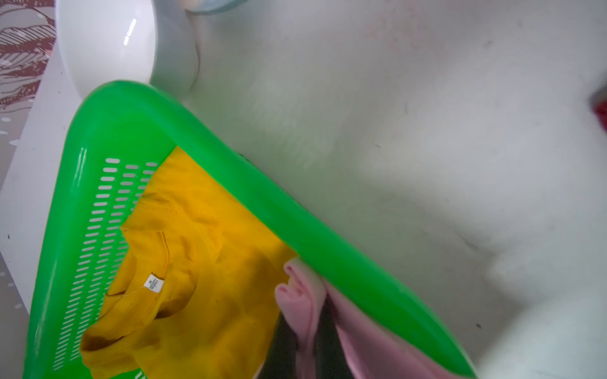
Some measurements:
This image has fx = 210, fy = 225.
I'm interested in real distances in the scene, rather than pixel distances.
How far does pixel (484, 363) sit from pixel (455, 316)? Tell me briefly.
I get 3.5 cm.
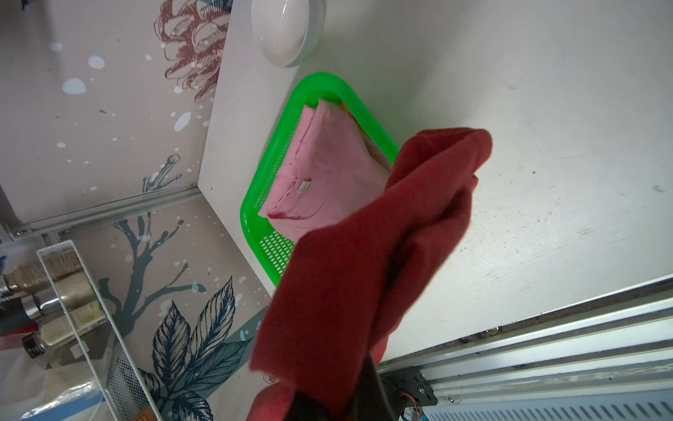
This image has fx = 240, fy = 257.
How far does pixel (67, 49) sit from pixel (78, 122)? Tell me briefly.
I get 14.0 cm.
